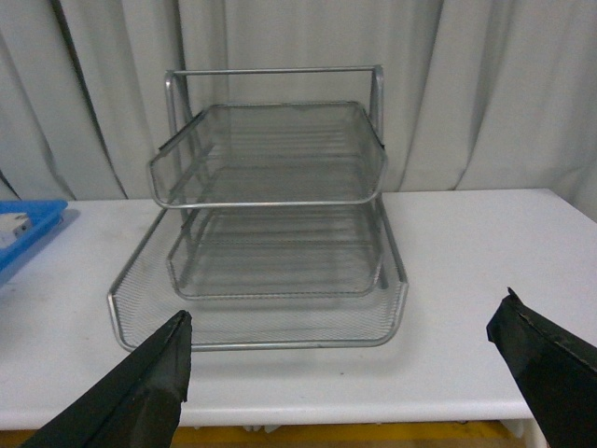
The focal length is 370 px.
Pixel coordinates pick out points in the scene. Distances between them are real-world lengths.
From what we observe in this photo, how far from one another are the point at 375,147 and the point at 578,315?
0.336m

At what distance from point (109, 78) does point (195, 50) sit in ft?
0.527

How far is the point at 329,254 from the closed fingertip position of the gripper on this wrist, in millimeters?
486

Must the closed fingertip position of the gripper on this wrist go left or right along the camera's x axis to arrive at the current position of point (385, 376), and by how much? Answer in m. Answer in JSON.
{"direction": "right", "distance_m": 0.085}

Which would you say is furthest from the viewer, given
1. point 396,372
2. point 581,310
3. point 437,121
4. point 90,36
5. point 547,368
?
point 437,121

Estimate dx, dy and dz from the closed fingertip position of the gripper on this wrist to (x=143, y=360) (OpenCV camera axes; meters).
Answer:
(-0.041, 0.005, -0.023)

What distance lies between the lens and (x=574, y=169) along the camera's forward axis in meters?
0.716

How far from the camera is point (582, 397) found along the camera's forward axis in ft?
0.239

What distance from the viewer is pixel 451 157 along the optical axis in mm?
716

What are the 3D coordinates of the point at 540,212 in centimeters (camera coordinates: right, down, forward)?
(45.1, -3.0, 68.7)

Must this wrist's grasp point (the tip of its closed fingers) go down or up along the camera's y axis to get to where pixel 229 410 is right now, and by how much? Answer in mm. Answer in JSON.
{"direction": "down", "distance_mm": 159}

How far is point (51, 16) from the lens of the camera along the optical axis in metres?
0.570

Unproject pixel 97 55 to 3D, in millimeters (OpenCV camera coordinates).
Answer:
(-327, -281, 598)

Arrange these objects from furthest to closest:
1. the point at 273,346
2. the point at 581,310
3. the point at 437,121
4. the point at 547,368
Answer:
the point at 437,121 > the point at 581,310 > the point at 273,346 > the point at 547,368

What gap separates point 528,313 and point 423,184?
70.2 cm

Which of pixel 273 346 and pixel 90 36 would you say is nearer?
pixel 273 346

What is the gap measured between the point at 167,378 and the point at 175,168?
41.2cm

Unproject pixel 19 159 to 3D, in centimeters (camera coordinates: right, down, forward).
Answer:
(-53.2, -13.2, 70.0)

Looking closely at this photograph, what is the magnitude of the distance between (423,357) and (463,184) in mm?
442

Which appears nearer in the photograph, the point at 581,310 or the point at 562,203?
the point at 581,310

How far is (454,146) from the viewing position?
0.703 m

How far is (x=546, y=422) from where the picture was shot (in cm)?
8.3

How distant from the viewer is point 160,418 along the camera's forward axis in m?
0.081

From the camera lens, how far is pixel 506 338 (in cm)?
9.5

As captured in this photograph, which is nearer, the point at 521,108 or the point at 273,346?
the point at 273,346

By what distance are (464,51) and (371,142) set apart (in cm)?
28.2

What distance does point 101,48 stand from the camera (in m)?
0.595
